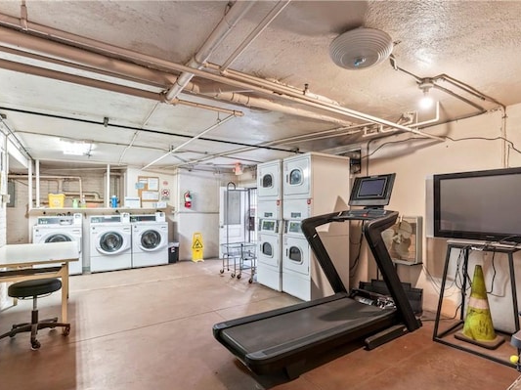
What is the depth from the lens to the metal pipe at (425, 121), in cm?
328.3
